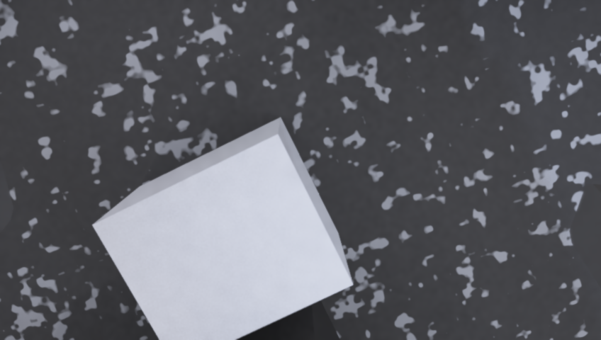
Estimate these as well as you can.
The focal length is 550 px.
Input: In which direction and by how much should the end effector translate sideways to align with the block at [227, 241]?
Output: left: 0.7 inches
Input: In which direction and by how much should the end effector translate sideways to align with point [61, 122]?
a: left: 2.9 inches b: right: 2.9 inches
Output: a: left: 2.9 inches
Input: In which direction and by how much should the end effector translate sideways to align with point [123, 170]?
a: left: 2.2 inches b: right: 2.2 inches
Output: a: left: 2.2 inches
